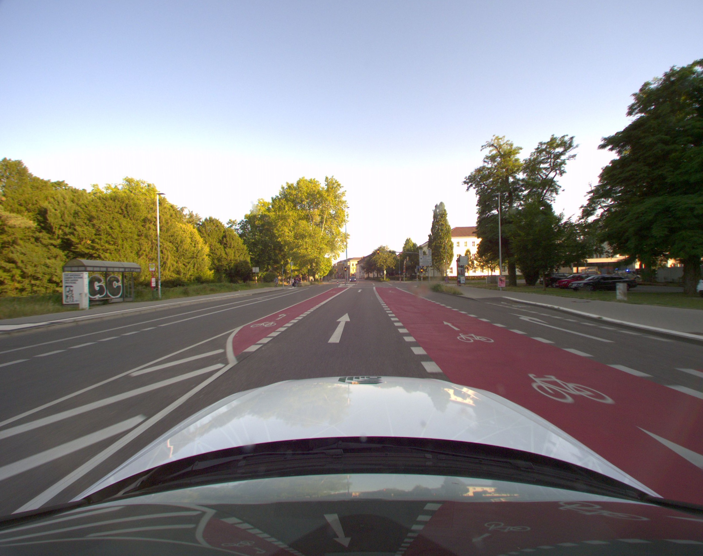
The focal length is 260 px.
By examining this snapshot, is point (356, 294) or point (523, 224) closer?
point (356, 294)

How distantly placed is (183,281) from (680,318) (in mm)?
55447

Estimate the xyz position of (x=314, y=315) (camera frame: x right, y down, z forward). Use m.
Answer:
(-1.66, 1.49, 10.30)

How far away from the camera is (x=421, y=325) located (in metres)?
8.03

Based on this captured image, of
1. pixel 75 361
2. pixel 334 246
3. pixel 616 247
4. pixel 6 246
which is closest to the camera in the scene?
pixel 75 361

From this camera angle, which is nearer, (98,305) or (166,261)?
(98,305)

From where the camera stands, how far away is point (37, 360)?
549 cm

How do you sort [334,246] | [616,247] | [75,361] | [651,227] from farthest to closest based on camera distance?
[334,246]
[616,247]
[651,227]
[75,361]

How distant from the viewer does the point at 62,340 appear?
7307 mm

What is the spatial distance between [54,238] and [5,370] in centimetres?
4896

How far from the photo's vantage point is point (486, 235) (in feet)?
98.0

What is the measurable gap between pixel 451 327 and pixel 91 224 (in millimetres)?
51073

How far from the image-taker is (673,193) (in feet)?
56.9

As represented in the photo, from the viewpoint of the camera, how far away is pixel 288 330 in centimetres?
741

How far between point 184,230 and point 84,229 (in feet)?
54.6

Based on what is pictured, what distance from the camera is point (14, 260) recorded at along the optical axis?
37.6m

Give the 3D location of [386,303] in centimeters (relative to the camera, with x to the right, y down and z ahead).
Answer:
(165, 146, 1423)

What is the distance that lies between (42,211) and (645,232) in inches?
2622

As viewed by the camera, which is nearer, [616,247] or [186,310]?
[186,310]

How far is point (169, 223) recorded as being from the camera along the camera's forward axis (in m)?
47.9

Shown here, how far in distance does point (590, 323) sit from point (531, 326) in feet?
7.96

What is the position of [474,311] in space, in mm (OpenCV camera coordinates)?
(5042, 1477, 11244)

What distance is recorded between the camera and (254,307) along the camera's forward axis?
1374cm
